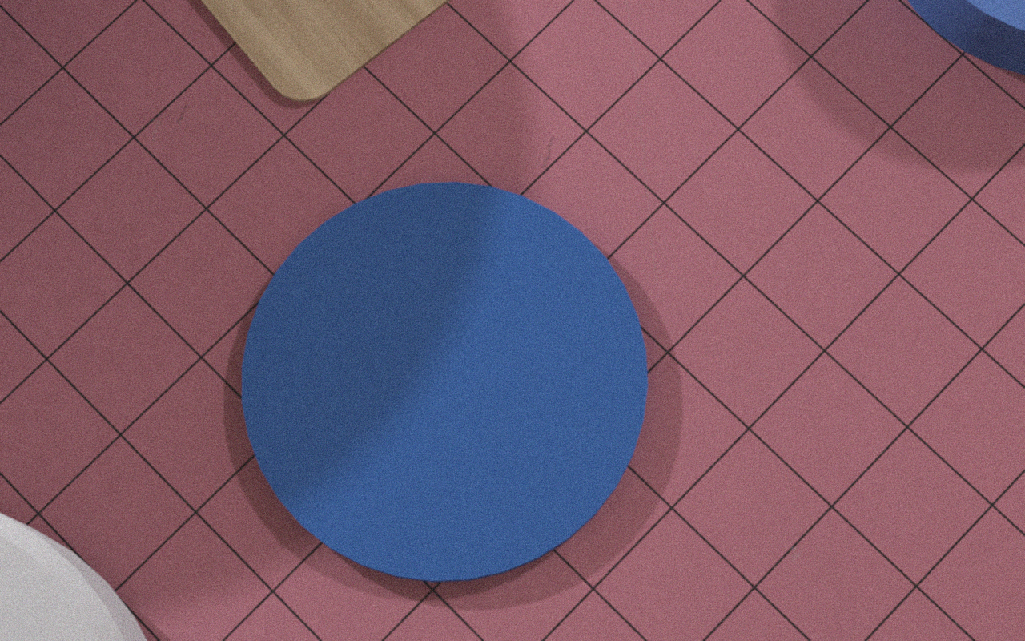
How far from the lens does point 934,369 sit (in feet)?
1.46

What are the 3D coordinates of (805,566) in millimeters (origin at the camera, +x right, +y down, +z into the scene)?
(68, 57, 434)

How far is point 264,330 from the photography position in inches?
17.59

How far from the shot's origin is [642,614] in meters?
0.43

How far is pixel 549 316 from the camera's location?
0.45m

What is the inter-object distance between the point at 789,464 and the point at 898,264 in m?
0.06

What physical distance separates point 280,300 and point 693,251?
100 mm

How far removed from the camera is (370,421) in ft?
1.45

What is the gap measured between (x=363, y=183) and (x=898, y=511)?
0.15 m

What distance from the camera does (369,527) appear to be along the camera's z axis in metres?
0.43

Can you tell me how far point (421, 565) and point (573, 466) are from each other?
4.2cm

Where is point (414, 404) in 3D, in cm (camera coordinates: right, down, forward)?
(-2.3, 2.0, 44.2)

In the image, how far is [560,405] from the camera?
0.44 metres

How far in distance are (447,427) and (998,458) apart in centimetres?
13.0

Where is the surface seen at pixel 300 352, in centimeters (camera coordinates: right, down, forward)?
(-5.0, 0.8, 44.5)

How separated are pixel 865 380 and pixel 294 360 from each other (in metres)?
0.14

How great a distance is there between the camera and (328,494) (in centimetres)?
43.7

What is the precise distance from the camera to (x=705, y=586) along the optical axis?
43.4cm
